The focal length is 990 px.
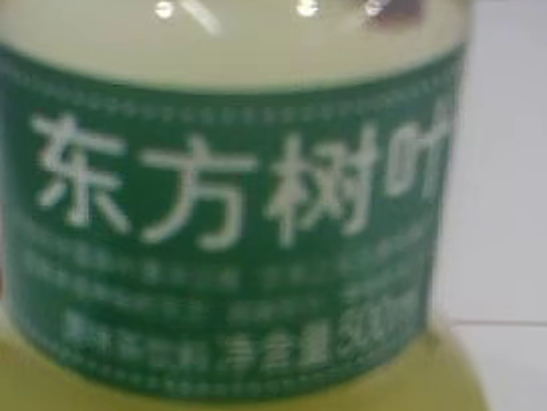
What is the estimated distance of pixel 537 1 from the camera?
3.343 ft

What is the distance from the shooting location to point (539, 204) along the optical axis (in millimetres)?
603

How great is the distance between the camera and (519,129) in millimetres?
707

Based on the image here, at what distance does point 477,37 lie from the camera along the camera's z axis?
0.889 m

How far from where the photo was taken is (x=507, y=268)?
1.731ft

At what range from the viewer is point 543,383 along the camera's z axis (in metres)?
0.440

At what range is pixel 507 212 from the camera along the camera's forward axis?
58.9 cm
